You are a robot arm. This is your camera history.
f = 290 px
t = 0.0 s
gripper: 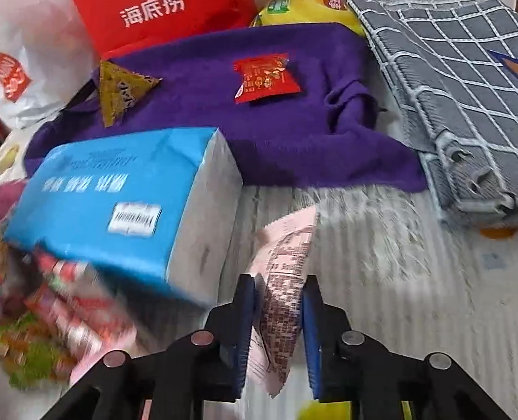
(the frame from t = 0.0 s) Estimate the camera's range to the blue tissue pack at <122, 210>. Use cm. 12.2 centimeters.
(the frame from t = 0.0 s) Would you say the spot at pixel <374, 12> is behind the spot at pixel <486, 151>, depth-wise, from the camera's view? Yes.
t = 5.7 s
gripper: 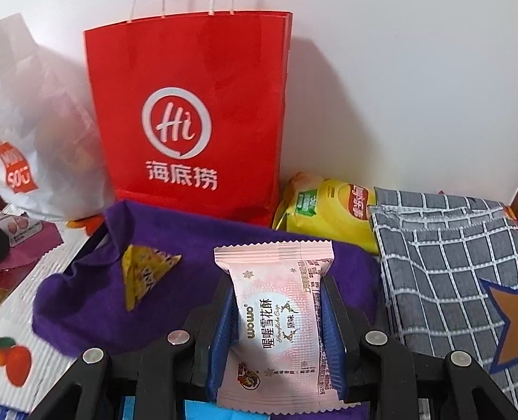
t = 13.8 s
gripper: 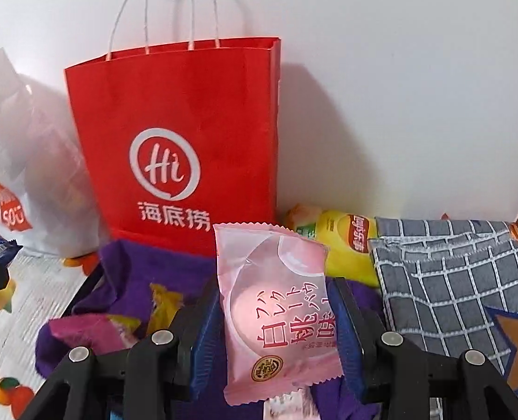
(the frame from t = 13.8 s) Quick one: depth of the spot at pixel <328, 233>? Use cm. 35.6 centimeters.
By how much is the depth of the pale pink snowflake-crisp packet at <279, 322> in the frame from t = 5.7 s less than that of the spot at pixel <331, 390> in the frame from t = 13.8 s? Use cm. 12.7 centimeters.
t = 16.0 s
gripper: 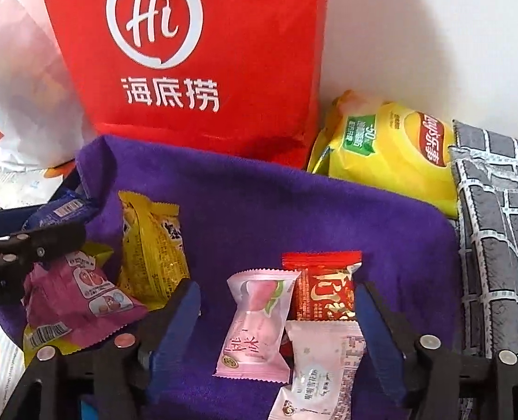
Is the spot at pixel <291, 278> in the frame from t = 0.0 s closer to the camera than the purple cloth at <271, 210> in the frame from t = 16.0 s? Yes.
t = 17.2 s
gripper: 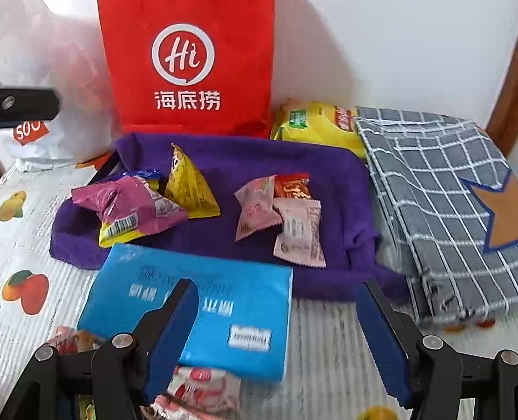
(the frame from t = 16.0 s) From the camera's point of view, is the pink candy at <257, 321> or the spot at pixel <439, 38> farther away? The spot at pixel <439, 38>.
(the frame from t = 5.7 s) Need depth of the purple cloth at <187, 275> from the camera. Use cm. 32.0 centimeters.
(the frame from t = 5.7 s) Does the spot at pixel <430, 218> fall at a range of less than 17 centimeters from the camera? No.
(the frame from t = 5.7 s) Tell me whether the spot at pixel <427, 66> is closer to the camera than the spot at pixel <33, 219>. Yes.
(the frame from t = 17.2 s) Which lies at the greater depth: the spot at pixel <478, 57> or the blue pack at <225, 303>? The spot at pixel <478, 57>.
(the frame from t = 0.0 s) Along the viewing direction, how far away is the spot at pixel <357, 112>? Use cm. 16.3 centimeters.
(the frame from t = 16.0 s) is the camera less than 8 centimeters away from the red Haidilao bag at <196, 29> No.
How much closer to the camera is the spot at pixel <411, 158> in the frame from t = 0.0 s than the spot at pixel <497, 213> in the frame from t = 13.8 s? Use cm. 21.4 centimeters.
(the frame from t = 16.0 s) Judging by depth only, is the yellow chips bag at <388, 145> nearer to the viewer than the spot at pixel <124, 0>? No.
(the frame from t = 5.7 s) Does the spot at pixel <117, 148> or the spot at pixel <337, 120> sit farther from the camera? The spot at pixel <337, 120>.
